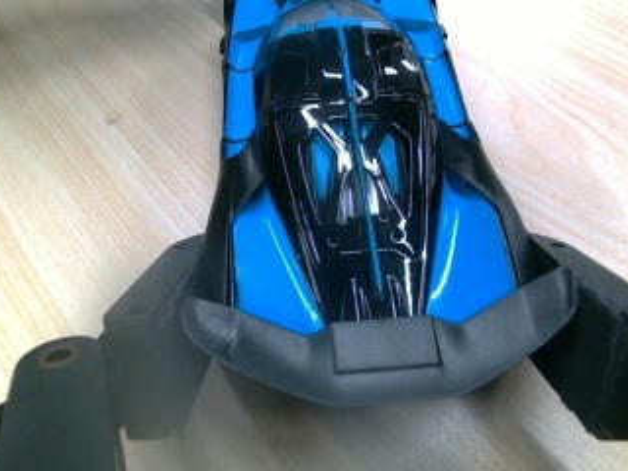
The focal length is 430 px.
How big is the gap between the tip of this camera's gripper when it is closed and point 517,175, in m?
0.056

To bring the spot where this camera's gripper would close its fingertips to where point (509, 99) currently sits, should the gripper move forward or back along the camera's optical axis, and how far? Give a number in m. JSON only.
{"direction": "forward", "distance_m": 0.029}

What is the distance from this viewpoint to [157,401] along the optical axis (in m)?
0.066

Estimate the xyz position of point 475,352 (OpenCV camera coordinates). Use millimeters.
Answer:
(24, 17, 62)

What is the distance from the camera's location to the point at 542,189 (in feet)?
0.401

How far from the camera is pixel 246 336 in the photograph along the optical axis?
0.064m

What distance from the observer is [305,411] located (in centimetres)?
9.5

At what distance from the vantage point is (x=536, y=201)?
12.0cm

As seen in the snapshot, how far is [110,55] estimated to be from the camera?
159 mm

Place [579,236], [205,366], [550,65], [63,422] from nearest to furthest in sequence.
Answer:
[63,422] < [205,366] < [579,236] < [550,65]

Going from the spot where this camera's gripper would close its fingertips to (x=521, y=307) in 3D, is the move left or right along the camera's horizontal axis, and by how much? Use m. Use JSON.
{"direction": "right", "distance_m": 0.020}

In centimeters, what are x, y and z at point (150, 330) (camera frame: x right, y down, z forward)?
(-2.4, 1.4, 6.2)

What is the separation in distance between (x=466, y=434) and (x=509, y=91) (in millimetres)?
111

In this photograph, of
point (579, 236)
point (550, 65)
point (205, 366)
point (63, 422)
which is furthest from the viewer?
point (550, 65)

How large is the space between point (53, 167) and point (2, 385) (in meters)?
0.065

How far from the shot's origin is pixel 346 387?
60 millimetres

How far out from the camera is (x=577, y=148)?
0.129 metres

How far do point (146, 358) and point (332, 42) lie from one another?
0.082 meters

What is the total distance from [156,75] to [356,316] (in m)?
0.126

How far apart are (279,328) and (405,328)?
0.021m

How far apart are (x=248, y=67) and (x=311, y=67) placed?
0.062 feet

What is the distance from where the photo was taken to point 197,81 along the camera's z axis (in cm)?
15.1

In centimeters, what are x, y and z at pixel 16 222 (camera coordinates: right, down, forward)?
(-8.5, -0.4, 12.4)

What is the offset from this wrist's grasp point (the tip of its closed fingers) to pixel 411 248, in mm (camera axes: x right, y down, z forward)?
(7, -4, -30)

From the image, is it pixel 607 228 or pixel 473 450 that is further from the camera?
pixel 607 228

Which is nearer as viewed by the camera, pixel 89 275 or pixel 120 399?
pixel 120 399
